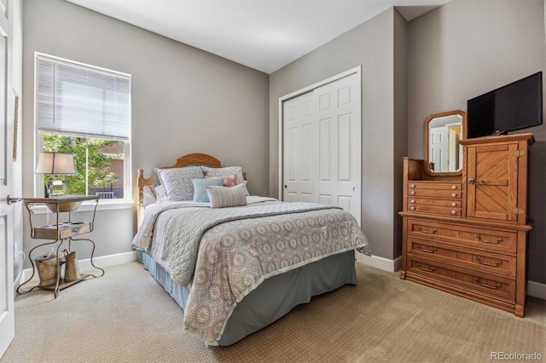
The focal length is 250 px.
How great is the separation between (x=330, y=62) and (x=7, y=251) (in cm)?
380

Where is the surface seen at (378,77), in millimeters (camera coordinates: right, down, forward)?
(1258, -1248, 3002)

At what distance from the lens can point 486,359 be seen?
1.46 m

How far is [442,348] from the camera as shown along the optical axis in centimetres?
155

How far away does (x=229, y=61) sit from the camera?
409cm

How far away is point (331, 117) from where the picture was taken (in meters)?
3.58

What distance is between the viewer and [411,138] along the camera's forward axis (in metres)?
3.07

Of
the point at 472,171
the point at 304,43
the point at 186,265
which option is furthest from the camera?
the point at 304,43

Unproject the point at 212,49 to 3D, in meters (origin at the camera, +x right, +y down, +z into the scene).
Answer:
(-0.90, -1.97, 3.75)

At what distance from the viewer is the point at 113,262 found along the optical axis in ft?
9.88

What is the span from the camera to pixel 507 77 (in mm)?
2383

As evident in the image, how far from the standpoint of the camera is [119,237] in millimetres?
3074

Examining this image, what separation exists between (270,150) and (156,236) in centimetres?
277

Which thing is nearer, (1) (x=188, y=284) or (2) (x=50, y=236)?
(1) (x=188, y=284)

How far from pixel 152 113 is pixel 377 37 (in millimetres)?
2964

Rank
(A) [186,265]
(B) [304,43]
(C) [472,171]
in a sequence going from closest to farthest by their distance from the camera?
(A) [186,265] < (C) [472,171] < (B) [304,43]

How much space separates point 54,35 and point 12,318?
273 cm

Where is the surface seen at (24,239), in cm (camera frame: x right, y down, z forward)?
(-248, 58, 251)

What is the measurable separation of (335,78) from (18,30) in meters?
3.43

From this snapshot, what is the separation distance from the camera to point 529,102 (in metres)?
2.04

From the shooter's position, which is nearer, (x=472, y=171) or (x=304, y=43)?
(x=472, y=171)

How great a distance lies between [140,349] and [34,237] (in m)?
1.59

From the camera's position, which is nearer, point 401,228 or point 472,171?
point 472,171
